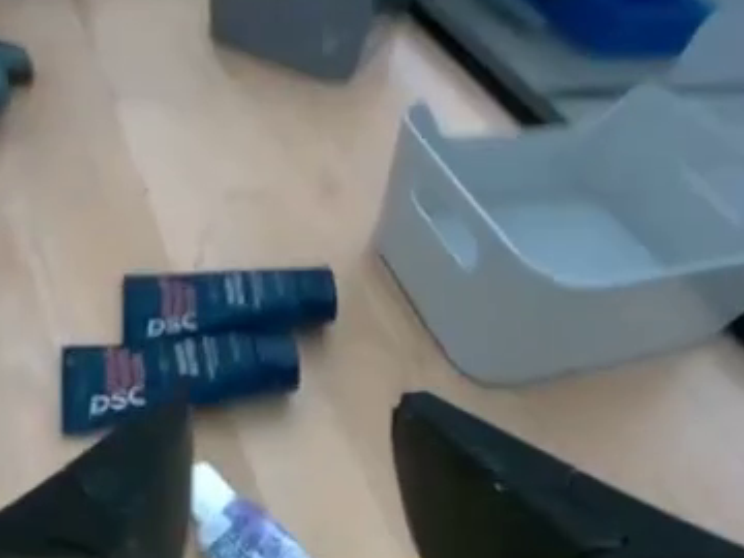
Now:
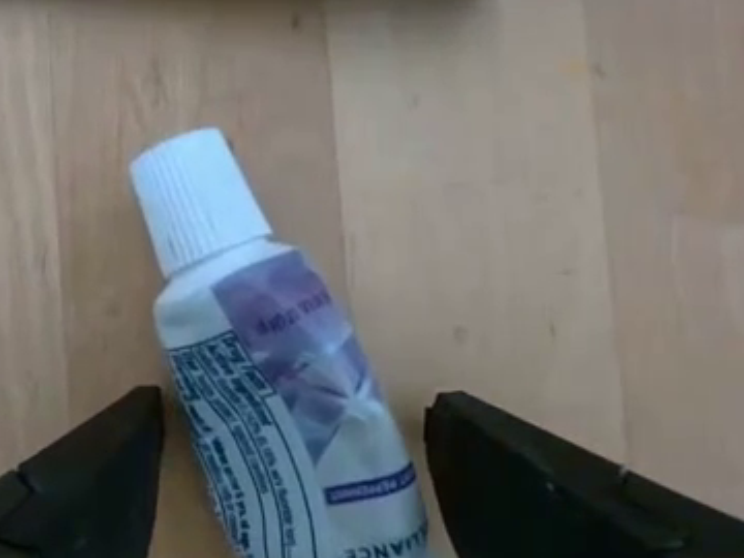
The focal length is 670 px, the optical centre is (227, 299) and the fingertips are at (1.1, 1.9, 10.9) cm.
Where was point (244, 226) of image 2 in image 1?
[228, 493]
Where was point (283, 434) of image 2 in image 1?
out of view
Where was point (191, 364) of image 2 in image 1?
[220, 547]
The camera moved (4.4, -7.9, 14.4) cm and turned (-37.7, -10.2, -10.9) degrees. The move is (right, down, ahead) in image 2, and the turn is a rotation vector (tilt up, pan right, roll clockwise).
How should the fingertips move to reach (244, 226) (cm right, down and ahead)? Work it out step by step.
Same point in image 1: (228, 493)
Lens distortion: small
With the camera's turn undone = (228, 493) rotated by (37.7, 10.2, 10.9) degrees = (361, 45)
Disparity in y = 45 - 226 = -181 px
Pixels from centre = 45 - 299 = -254 px
Depth = (focal length * move down - pixels from centre * move ahead) / disparity = (670 * (-7.9) - (-254) * 14.4) / (-181) = (-5293 - (-3657.6)) / (-181) = -1635.4 / (-181) = 9.0 cm
Right of the camera = (x - centre x) * depth / focal length = (244 - 227) * 9.0 / 670 = 0.2 cm
Down from the camera = (y - centre y) * depth / focal length = (226 - 299) * 9.0 / 670 = -1.0 cm
Offset = (right, down, depth) - fingertips = (0.2, -1.0, 9.0) - (1.1, 1.9, 10.9) = (-0.9, -2.9, -1.9) cm
Would closing now pinch that exact spot? no
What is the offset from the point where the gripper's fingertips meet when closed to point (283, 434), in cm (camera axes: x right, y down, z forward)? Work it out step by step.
Same point in image 1: out of view, so can't triangulate
Depth ~ 8.6 cm
Right of the camera = (x - centre x) * depth / focal length = (283 - 227) * 8.6 / 670 = 0.7 cm
Down from the camera = (y - centre y) * depth / focal length = (434 - 299) * 8.6 / 670 = 1.7 cm
Offset = (right, down, depth) - fingertips = (0.7, 1.7, 8.6) - (1.1, 1.9, 10.9) = (-0.4, -0.2, -2.3) cm
Would closing now pinch that exact spot? yes
